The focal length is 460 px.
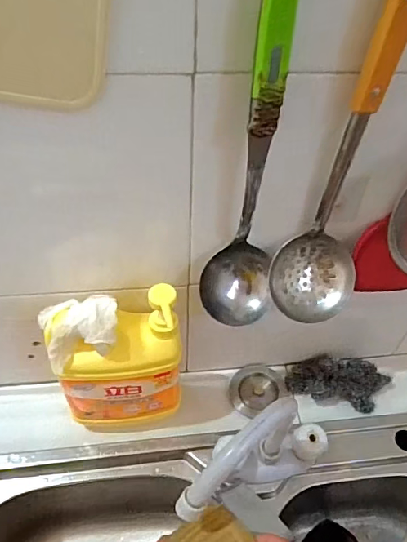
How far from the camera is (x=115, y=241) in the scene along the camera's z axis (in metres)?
0.513

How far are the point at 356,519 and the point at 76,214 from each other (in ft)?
2.037

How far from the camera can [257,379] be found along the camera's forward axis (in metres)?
0.683

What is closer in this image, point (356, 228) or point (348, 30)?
point (348, 30)

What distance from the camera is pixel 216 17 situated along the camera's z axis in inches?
13.30

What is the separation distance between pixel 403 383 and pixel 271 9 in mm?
572

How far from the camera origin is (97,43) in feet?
1.095

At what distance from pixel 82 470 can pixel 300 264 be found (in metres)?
0.398

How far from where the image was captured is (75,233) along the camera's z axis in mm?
511

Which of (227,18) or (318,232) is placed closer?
(227,18)

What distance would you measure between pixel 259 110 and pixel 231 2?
0.072m

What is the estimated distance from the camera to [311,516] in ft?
2.347

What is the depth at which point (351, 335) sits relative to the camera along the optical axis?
77.3 cm

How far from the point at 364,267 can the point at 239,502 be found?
332mm

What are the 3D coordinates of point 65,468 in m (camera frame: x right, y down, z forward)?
(-0.185, 0.266, 0.612)

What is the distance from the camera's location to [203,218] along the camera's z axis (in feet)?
1.569

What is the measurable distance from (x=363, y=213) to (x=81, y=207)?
0.295 meters

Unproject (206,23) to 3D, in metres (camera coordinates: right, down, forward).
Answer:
(0.002, -0.174, 0.339)

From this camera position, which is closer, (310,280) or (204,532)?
(204,532)

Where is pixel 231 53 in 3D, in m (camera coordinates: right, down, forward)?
(0.021, -0.162, 0.358)

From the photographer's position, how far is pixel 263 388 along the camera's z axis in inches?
26.60

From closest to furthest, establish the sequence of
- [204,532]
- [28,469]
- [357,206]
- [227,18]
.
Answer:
[227,18] < [204,532] < [357,206] < [28,469]

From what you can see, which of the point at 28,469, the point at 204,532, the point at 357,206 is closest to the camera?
the point at 204,532
